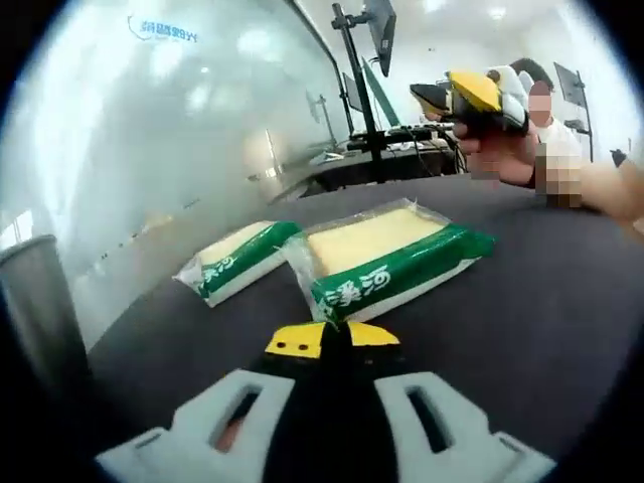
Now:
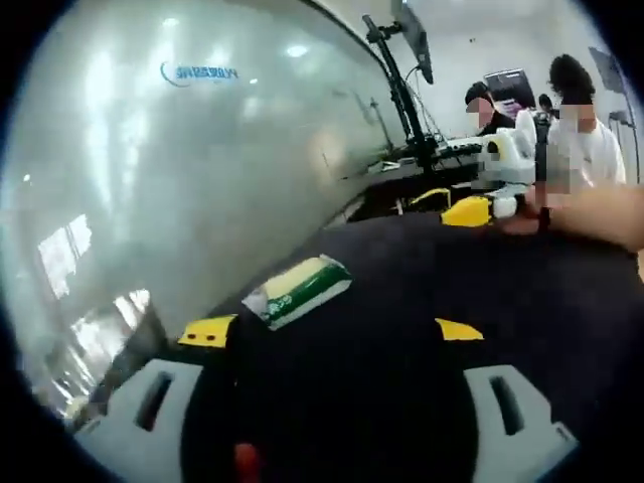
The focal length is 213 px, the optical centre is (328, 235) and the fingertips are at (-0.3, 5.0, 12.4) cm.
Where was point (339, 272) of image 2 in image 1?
[292, 226]
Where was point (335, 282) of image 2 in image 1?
[288, 238]
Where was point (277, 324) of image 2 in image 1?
[216, 297]
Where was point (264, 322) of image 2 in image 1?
[199, 293]
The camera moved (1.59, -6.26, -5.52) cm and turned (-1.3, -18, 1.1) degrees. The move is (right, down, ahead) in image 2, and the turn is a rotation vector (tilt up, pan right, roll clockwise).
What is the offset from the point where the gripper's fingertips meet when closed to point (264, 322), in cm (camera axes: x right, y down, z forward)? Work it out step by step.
Same point in image 1: (199, 293)
Lens distortion: significant, but it mostly cancels in the depth
Corrected for the turn = (199, 293) rotated by (1.3, 18, -1.1) degrees = (279, 283)
Disparity in y = 283 − 322 = -39 px
Pixels from centre = 283 − 235 = 48 px
Depth = (focal length × move down − pixels from centre × move ahead) ÷ disparity = (213 × (-6.26) − 48 × (-5.52)) ÷ (-39) = (-1333.38 − (-264.96)) ÷ (-39) = -1068.42 ÷ (-39) = 27.4 cm
Right of the camera ≈ -9.0 cm
Down from the camera ≈ 12.2 cm
Offset = (right, down, depth) − fingertips = (-9.0, 12.2, 27.4) − (-0.3, 5.0, 12.4) = (-8.7, 7.2, 15.0) cm
If I closed now, would that point be between the fingertips? no
